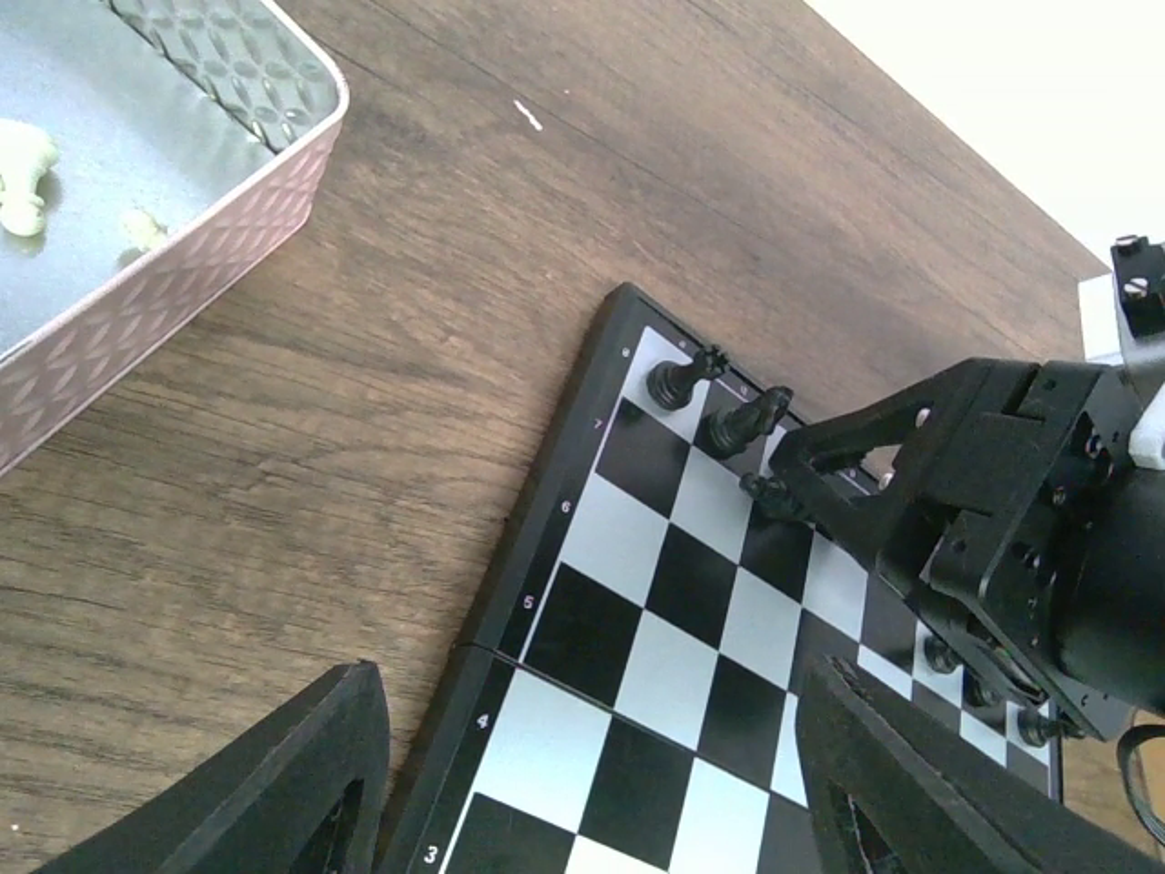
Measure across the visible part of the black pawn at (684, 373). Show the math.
Real size ≈ 2.8 cm
Edge pixels: (656, 399), (716, 346)
Size in the image = √((716 − 656)² + (399 − 346)²) = 80 px
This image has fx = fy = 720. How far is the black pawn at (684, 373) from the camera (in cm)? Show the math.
Depth = focal length × real size / size in the image = 720 × 2.8 / 80 = 25.2 cm
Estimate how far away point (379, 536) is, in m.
0.199
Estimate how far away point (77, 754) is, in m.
0.150
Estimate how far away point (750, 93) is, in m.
0.384
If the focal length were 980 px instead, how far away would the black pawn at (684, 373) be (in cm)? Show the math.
Depth = focal length × real size / size in the image = 980 × 2.8 / 80 = 34.3 cm
